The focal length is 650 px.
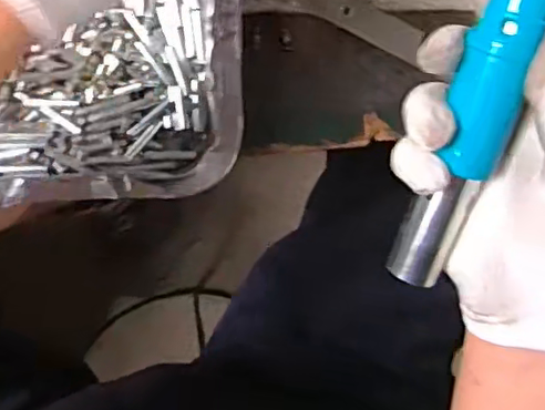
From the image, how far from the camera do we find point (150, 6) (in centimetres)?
33.5

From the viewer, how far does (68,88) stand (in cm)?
33.5

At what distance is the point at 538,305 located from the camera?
278 mm

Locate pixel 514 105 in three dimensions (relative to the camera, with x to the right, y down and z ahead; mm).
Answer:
(100, -41, 265)

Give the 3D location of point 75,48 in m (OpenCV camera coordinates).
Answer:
(-0.103, -0.082, 0.332)

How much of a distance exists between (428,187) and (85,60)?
187 mm

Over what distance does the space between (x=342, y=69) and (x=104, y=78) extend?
132 millimetres

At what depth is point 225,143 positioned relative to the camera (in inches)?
13.08

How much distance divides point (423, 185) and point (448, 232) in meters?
0.036

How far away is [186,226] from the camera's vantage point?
2.906 ft

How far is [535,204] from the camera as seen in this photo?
26.2 centimetres

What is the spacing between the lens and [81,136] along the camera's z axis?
33.5 cm

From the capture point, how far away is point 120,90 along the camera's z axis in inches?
13.24

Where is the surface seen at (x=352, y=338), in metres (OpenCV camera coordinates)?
(0.057, 0.093, 0.472)

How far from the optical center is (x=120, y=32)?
1.094ft
